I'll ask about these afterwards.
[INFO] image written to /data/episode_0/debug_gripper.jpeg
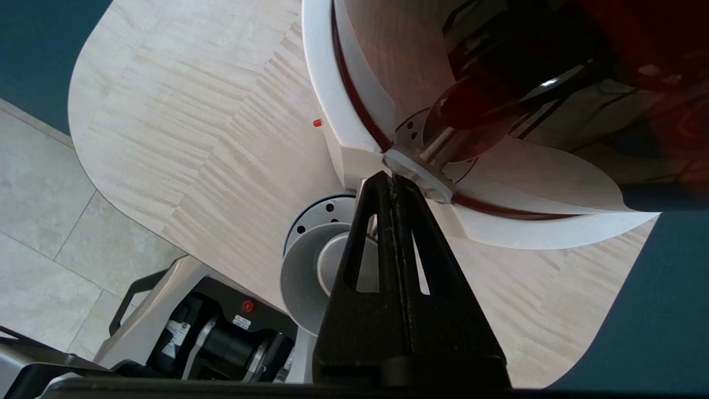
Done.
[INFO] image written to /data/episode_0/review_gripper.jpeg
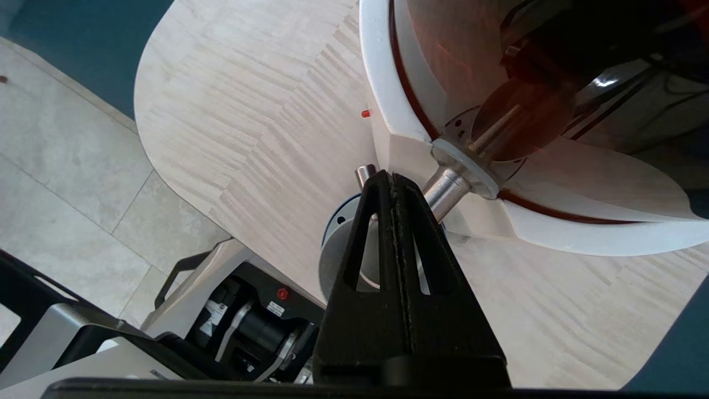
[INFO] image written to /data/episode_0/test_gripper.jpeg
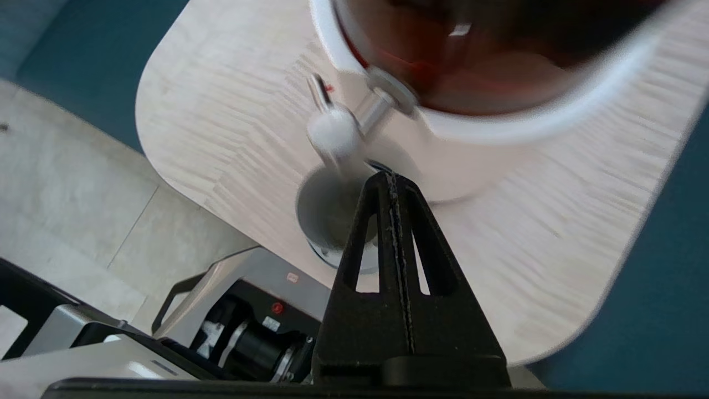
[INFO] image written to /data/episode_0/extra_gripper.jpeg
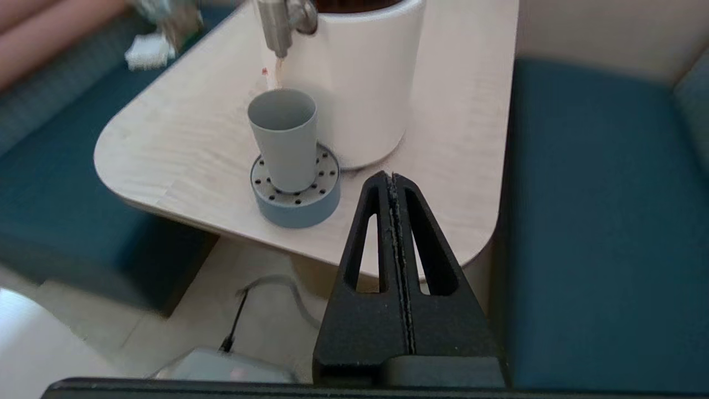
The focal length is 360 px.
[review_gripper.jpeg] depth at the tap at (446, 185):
5.6 inches
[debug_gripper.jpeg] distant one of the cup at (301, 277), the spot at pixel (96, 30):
the spot at pixel (96, 30)
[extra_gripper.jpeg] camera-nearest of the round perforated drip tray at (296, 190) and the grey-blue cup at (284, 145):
the grey-blue cup
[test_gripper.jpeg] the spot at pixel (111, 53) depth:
34.4 inches
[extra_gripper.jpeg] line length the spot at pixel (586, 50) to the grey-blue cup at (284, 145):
55.1 inches
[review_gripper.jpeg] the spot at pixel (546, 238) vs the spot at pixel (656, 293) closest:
the spot at pixel (546, 238)
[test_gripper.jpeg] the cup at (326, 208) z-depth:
11.3 inches
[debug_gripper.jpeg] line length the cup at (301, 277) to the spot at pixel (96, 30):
15.6 inches
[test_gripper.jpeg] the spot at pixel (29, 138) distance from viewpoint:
55.6 inches
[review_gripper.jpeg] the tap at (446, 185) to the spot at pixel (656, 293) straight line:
14.4 inches
